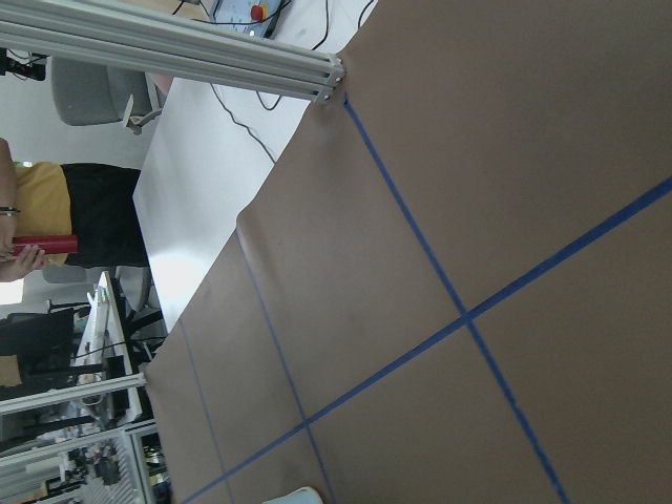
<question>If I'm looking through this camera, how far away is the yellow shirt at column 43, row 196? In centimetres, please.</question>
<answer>166.8</answer>
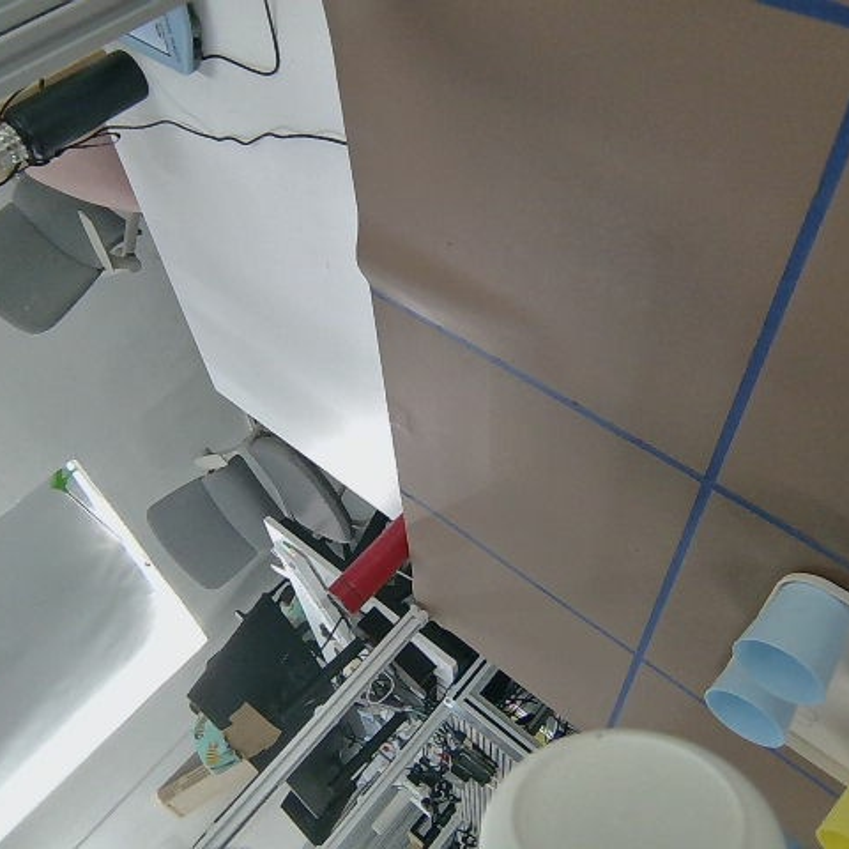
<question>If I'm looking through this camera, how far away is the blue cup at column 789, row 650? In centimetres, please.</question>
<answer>64.3</answer>
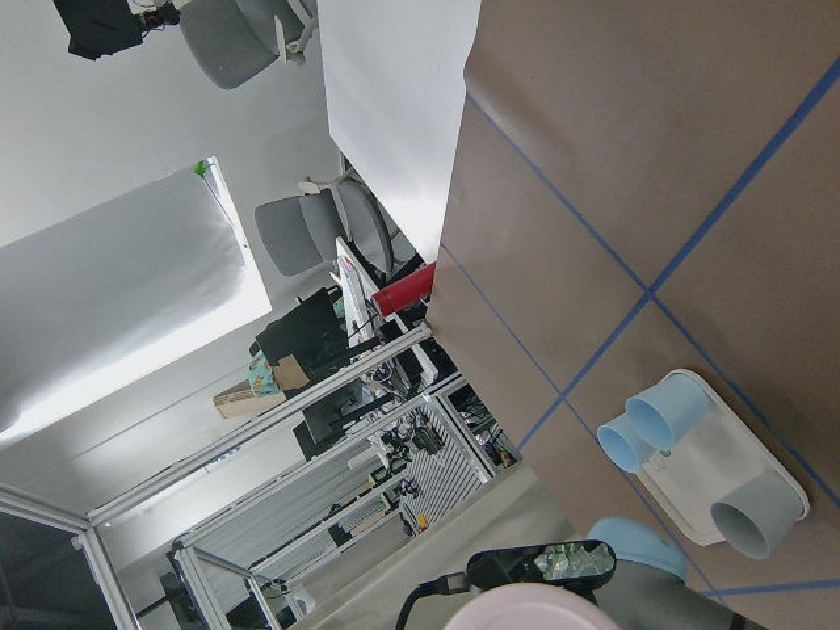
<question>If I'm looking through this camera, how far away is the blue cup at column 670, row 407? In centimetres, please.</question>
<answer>73.0</answer>
